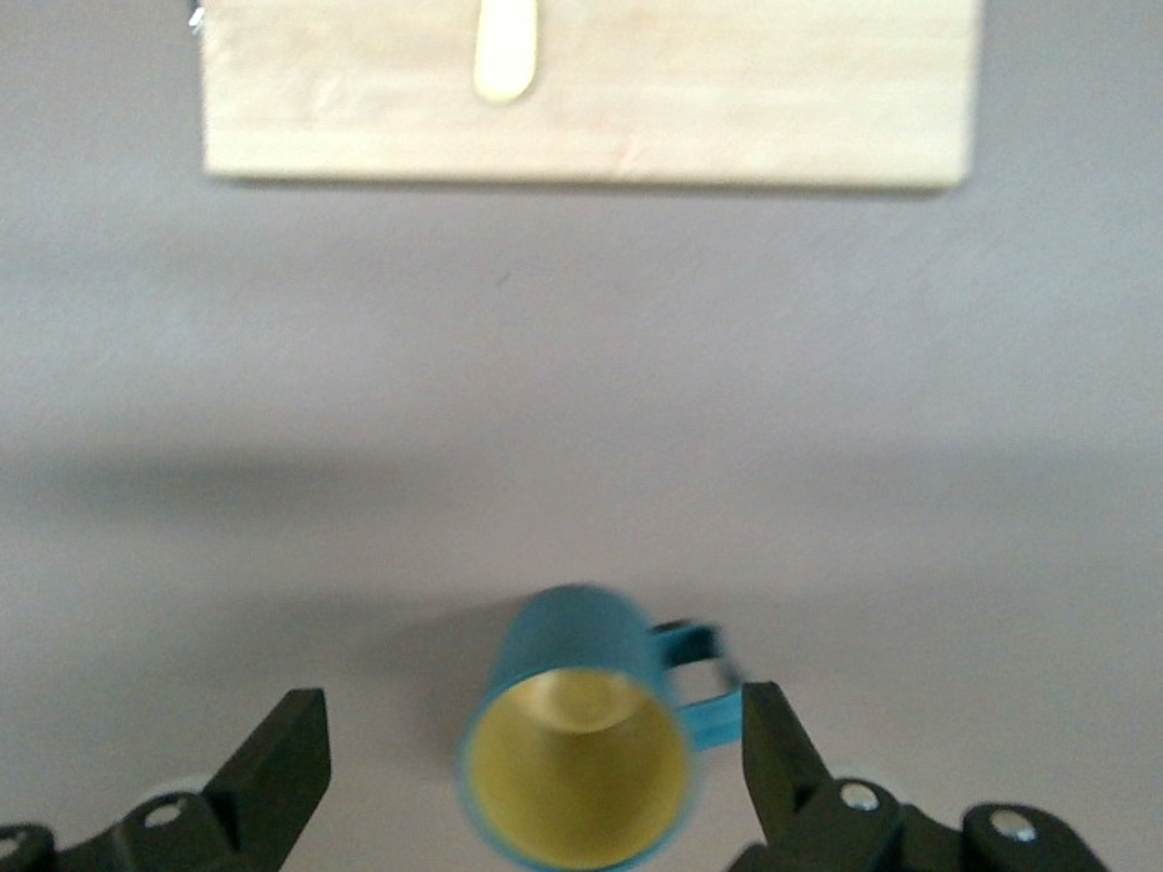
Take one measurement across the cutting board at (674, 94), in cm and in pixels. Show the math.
True size ≈ 33.2 cm
Opposite edges: (204, 94), (973, 94)
Size in pixels = 973 - 204 = 769 px
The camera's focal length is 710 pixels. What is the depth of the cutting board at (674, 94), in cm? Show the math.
Distance from the camera = focal length × true size / size in pixels = 710 × 33.2 / 769 = 30.7 cm
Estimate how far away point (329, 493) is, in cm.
32.7
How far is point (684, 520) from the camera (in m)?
0.332
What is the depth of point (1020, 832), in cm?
9.3
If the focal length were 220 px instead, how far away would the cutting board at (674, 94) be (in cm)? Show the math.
Distance from the camera = focal length × true size / size in pixels = 220 × 33.2 / 769 = 9.5 cm
